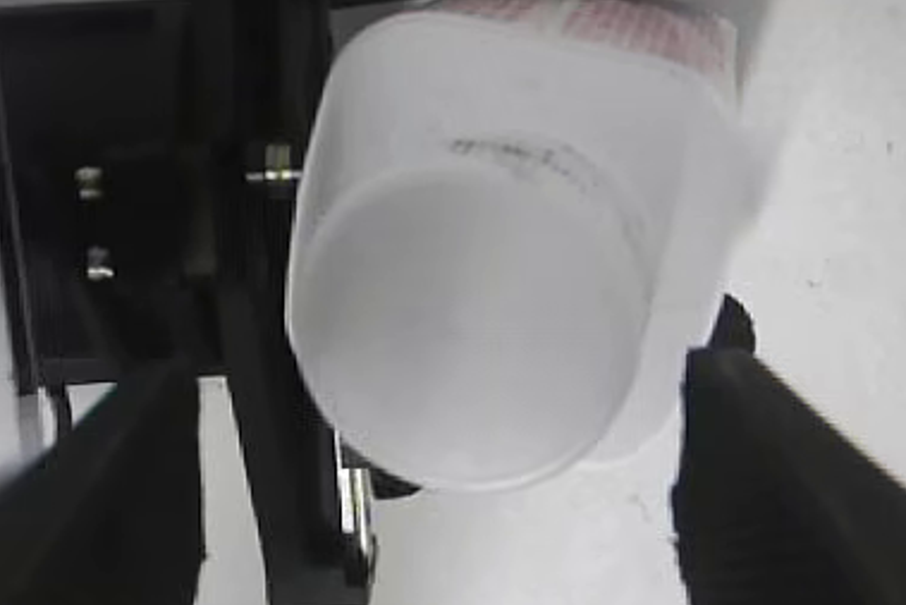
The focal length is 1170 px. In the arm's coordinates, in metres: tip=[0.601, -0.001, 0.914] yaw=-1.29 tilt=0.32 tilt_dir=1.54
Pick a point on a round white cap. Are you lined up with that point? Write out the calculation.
Round white cap: pixel (462, 324)
Spot straight below the gripper: (459, 408)
Offset right in the picture: about 0.001 m
Offset up in the picture: about 0.010 m
Picture right, in the arm's axes = (cos(yaw), sin(yaw)) = (cos(-1.29), sin(-1.29)) = (0.277, -0.961)
Picture up, in the arm's axes = (-sin(yaw), cos(yaw)) = (0.961, 0.277)
Move = offset right * picture right + offset up * picture up = 0.001 * (0.277, -0.961) + 0.010 * (0.961, 0.277) = (0.010, 0.002) m
New position = tip + move = (0.601, -0.001) + (0.010, 0.002) = (0.611, 0.001) m
Length of the move = sqrt(0.010^2 + 0.002^2) = 0.010 m
Lined up (within 0.02 m)? 0.010 < 0.02, so yes
